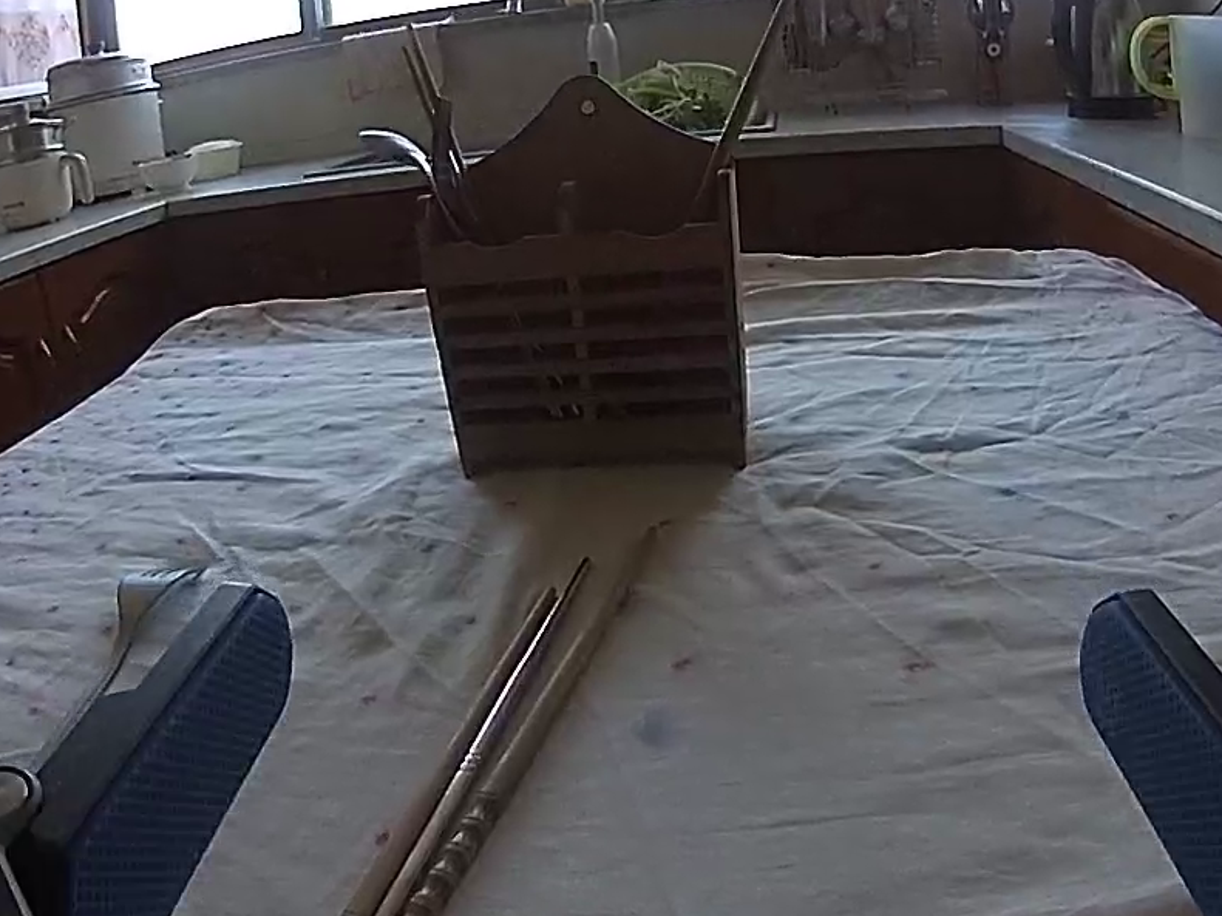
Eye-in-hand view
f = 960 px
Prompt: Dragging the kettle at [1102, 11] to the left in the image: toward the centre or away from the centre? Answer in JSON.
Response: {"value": "toward the centre"}

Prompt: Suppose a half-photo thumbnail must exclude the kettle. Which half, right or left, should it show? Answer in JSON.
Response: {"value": "left"}

